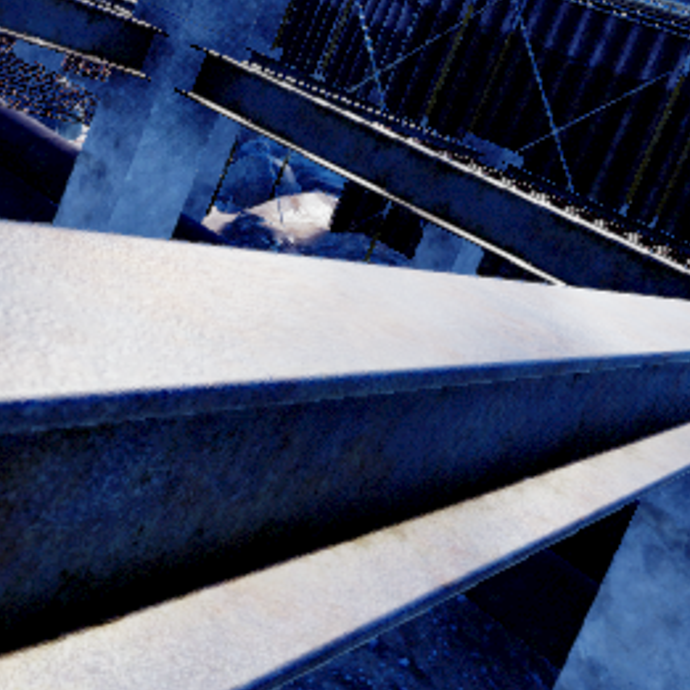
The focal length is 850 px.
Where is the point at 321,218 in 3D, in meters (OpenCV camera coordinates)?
(-0.42, -2.76, 18.09)

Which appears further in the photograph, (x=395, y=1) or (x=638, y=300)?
(x=395, y=1)

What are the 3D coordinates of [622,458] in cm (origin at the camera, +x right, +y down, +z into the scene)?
(70, 28, 209)

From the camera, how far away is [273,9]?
42.5 feet

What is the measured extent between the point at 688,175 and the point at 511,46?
171 inches

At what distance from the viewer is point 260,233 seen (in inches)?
595

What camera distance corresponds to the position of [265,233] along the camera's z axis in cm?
1518

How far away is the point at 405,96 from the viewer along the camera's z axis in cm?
1632

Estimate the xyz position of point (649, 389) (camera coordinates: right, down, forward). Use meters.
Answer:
(0.81, 0.12, 2.17)

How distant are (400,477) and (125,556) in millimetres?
484

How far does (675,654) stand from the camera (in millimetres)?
4071

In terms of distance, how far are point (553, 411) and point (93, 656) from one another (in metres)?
1.03

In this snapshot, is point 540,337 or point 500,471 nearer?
point 540,337

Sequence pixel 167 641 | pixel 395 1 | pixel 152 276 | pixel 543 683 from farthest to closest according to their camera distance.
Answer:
1. pixel 395 1
2. pixel 543 683
3. pixel 167 641
4. pixel 152 276

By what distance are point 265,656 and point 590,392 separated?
1047 millimetres

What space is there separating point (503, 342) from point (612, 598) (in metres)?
3.52

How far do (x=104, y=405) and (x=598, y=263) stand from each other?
4256 mm

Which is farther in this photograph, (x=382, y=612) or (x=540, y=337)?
(x=540, y=337)

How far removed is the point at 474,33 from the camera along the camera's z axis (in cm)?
1548

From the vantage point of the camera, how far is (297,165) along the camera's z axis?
21.1 meters

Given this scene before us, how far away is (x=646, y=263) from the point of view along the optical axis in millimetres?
4363

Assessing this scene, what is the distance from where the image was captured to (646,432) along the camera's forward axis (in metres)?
2.34

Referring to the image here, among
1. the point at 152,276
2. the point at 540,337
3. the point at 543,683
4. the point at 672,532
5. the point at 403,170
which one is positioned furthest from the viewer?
the point at 543,683
